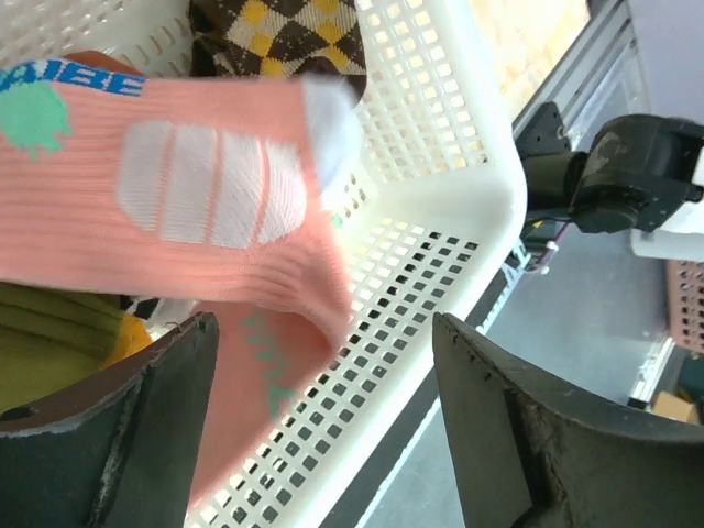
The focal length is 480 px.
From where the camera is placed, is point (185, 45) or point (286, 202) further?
point (185, 45)

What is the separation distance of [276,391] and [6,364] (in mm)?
124

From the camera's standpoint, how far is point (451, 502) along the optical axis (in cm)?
48.8

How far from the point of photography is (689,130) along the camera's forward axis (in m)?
0.374

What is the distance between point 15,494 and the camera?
5.3cm

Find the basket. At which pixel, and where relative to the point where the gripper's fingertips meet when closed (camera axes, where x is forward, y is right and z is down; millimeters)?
(466, 165), offset (168, 84, -84)

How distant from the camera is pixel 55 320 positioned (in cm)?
20.9

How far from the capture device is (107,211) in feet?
0.438

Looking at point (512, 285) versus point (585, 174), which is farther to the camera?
point (512, 285)

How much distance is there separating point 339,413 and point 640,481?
221 mm

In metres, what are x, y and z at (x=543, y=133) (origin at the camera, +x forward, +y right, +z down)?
(0.503, 0.198, -0.135)

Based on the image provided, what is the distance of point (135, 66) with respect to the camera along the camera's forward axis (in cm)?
24.4

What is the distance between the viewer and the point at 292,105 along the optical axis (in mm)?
161

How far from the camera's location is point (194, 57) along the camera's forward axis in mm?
249

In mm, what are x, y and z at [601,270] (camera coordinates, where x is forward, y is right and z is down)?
(644, 328, 8)

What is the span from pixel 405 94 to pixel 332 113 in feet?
0.494

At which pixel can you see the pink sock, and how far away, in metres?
(125, 210), 0.134 metres

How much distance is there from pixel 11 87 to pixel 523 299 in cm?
49.5
